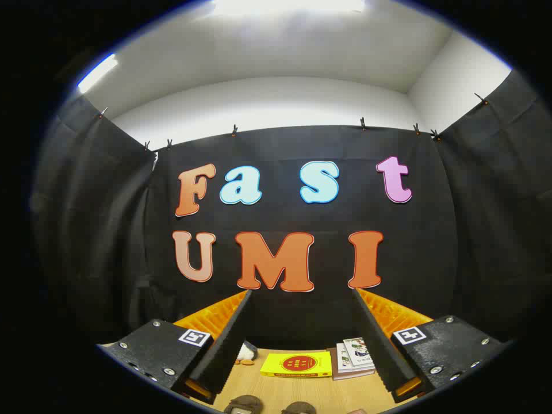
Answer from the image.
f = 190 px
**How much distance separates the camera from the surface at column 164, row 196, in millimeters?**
Somewhere near 1151 millimeters.

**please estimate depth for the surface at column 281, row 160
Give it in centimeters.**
The camera is 101.9 centimeters from the surface at column 281, row 160.

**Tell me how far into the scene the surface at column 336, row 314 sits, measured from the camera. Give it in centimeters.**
It's roughly 72.9 centimeters from the lens.

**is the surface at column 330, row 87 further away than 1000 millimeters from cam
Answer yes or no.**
Yes

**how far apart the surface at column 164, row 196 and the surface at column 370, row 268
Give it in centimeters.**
Around 134.7 centimeters, point to point.

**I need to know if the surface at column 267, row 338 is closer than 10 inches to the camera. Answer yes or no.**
No

